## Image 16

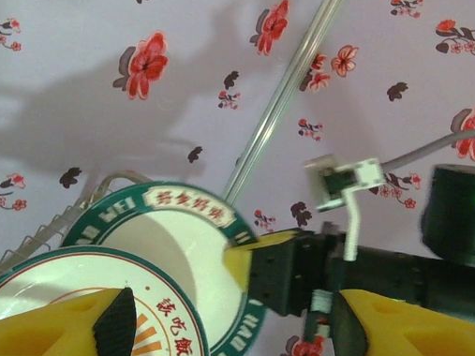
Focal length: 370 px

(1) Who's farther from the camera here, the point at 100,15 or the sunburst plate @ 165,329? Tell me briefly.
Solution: The point at 100,15 is the farther one.
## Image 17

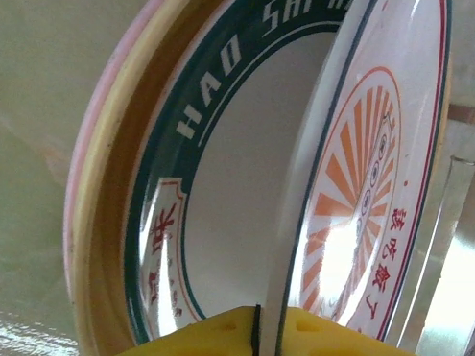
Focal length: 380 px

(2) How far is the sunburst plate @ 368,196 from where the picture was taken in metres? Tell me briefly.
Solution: 0.159 metres, roughly.
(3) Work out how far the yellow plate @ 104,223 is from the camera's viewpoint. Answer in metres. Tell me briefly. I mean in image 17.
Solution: It's roughly 0.085 metres from the lens.
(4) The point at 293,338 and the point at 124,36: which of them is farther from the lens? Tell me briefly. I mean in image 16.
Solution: Probably the point at 293,338.
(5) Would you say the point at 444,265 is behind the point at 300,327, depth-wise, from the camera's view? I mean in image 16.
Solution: No
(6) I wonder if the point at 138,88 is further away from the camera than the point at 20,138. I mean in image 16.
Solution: Yes
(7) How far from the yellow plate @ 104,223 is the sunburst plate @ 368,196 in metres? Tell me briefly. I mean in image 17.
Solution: My estimate is 0.113 metres.
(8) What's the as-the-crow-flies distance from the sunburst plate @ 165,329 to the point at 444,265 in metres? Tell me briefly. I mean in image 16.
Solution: They're about 0.209 metres apart.
